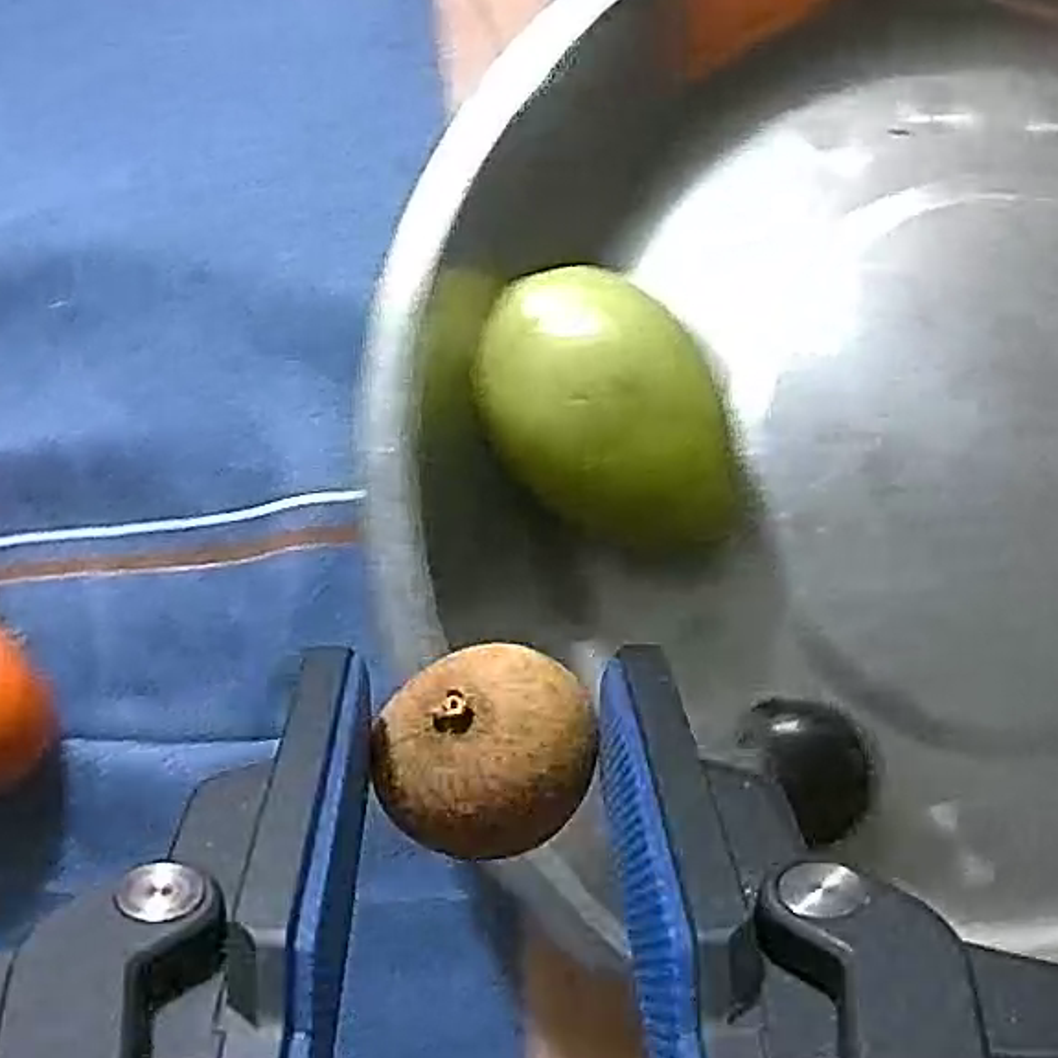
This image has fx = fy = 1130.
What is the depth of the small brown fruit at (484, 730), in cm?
12.1
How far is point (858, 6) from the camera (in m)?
0.211
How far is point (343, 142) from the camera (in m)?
0.237
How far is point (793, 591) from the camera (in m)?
0.190
